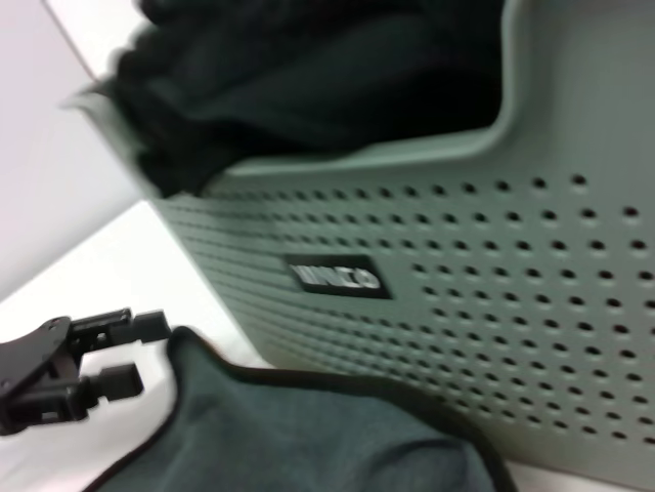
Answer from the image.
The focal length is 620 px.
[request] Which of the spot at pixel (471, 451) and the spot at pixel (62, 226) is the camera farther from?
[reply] the spot at pixel (62, 226)
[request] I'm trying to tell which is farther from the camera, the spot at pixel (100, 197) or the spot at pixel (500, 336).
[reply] the spot at pixel (100, 197)
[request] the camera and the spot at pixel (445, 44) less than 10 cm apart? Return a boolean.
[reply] false
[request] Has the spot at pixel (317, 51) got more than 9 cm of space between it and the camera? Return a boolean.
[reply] true
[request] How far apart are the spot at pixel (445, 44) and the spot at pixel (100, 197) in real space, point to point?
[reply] ~72.9 cm
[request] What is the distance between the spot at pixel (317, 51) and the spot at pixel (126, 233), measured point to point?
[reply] ~63.2 cm
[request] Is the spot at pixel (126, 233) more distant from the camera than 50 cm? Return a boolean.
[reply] true
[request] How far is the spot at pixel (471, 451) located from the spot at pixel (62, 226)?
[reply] ~67.4 cm
